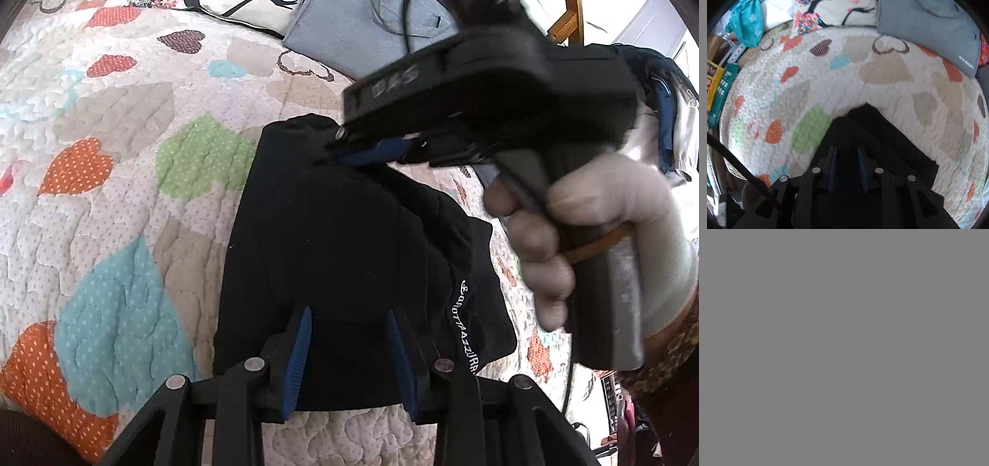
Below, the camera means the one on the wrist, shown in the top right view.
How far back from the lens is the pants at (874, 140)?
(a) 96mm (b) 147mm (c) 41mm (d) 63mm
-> (b)
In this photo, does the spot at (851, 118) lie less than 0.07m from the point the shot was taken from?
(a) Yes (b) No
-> (b)
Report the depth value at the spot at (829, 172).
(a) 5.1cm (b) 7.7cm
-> (b)
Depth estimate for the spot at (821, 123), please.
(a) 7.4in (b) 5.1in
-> (a)
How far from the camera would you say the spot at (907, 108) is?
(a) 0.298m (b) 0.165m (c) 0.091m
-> (b)
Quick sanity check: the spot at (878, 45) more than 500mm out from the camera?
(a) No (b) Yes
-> (a)
